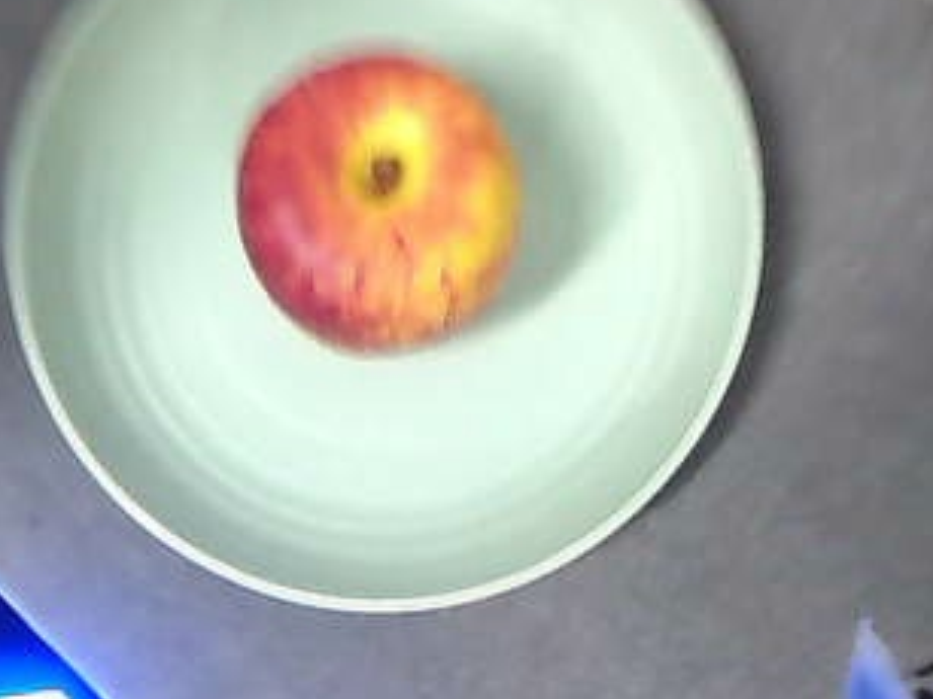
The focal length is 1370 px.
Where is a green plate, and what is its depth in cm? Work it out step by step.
Location: (436, 475)
Endpoints: (7, 220), (761, 220)
Size in the image = 761 - 7 = 754 px
True size ≈ 20.1 cm
Distance = focal length × true size / size in the image = 1370 × 20.1 / 754 = 36.5 cm
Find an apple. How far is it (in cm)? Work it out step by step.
Location: (375, 177)
Endpoints: (378, 56), (378, 347)
Size in the image = 347 - 56 = 291 px
True size ≈ 6.9 cm
Distance = focal length × true size / size in the image = 1370 × 6.9 / 291 = 32.5 cm
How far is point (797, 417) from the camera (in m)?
0.377
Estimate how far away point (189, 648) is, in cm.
38.6
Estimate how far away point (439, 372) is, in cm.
37.9
